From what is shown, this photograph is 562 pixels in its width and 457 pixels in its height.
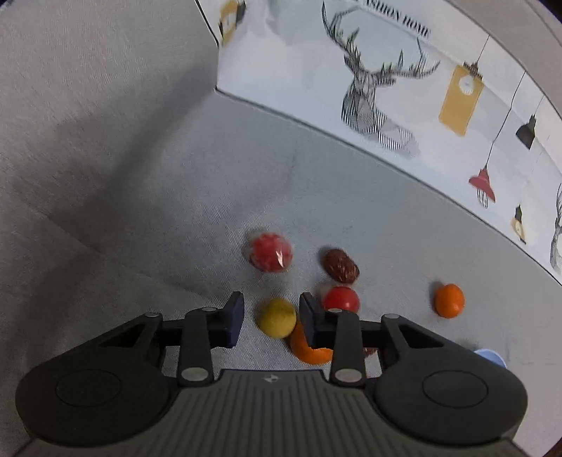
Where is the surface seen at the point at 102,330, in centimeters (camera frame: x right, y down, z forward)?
(-12.5, 6.9, 15.1)

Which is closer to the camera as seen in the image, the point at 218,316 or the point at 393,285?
the point at 218,316

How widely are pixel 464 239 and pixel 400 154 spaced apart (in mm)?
144

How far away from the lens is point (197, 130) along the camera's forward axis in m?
0.229

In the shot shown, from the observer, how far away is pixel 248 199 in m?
0.223

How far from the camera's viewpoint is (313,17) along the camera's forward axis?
0.862 feet

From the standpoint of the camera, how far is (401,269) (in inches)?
9.45

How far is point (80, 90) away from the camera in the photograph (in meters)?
0.084

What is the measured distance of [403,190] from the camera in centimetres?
28.3

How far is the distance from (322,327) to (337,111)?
0.280 m

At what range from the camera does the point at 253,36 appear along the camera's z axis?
0.275 m

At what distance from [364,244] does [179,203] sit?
0.560 ft

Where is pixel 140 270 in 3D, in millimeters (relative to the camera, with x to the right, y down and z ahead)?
(-101, 26, 177)

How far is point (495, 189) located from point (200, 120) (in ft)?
1.558

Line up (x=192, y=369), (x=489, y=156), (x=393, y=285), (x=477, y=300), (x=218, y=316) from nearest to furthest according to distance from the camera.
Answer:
(x=192, y=369)
(x=218, y=316)
(x=393, y=285)
(x=477, y=300)
(x=489, y=156)

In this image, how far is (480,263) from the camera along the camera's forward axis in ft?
0.911

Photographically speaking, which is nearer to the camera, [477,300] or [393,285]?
[393,285]
